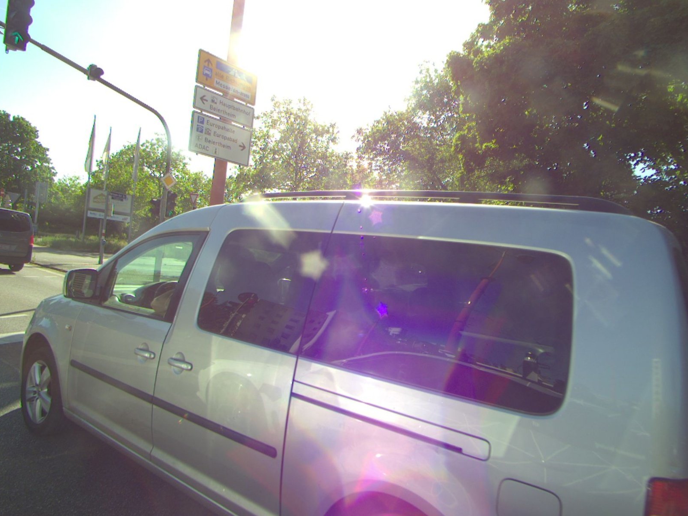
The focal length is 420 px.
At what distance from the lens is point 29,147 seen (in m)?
56.2

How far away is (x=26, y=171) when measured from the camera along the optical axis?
182 ft

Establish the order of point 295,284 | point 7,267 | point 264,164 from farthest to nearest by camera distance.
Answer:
point 264,164
point 7,267
point 295,284

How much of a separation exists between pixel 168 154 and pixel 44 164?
1096 inches

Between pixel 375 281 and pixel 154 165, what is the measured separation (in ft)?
137

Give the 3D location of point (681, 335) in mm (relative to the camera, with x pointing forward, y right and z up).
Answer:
(1047, 865, -190)

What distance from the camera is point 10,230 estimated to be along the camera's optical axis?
42.3ft

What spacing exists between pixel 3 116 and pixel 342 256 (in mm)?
71311

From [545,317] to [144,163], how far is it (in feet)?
142

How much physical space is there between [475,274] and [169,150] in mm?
44224

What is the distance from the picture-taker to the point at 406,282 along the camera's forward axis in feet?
5.57

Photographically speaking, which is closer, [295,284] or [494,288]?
[494,288]

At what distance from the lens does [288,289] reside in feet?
7.52

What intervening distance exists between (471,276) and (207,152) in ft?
41.9

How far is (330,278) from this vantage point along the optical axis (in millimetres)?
1824

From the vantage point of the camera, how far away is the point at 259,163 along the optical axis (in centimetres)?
3441

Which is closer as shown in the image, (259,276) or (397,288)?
(397,288)

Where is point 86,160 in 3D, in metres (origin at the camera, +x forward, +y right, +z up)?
(34.42, -20.13, 7.33)

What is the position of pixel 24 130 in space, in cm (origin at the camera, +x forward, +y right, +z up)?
(5656, -4078, 1562)

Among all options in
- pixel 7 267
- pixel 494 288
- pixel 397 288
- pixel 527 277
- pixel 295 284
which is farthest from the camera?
pixel 7 267

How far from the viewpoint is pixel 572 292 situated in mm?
1310

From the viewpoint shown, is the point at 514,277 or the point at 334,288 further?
the point at 334,288

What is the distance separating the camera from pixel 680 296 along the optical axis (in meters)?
1.09
